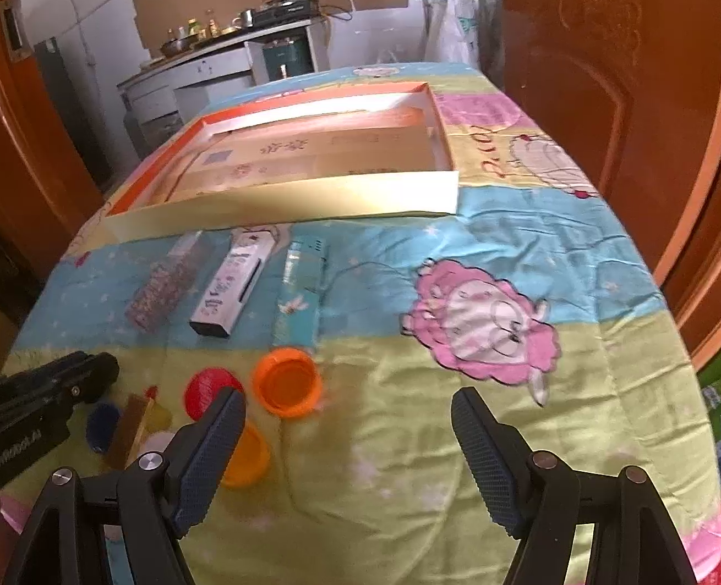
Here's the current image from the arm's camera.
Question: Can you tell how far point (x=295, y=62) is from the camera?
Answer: Its depth is about 1.469 m.

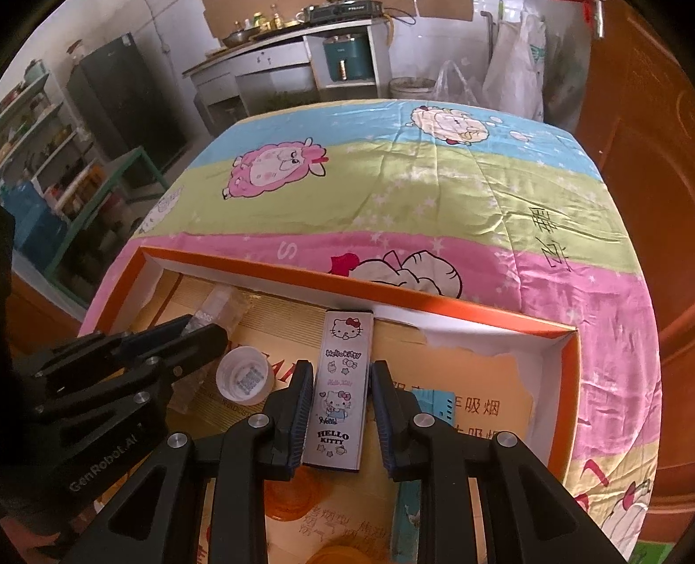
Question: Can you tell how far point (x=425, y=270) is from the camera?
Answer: Its depth is about 0.158 m.

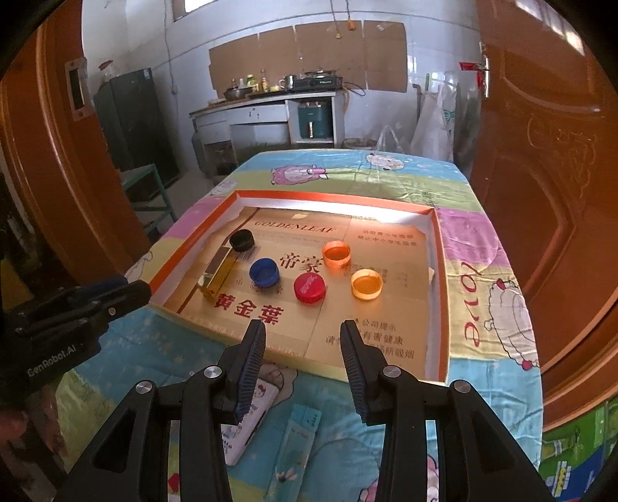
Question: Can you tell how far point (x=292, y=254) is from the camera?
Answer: Its depth is about 0.272 m.

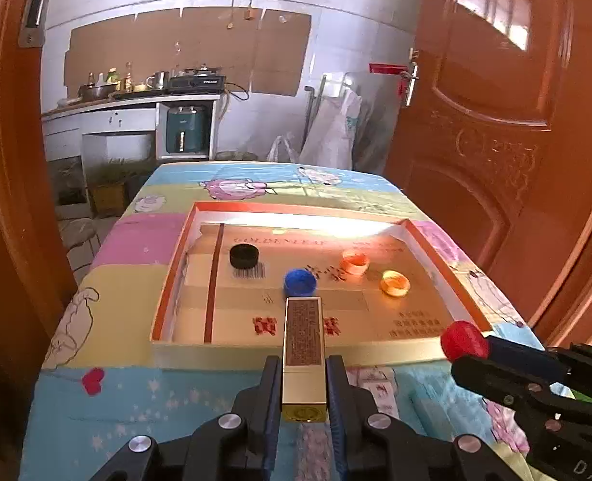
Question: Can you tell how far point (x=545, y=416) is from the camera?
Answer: Its depth is about 0.067 m.

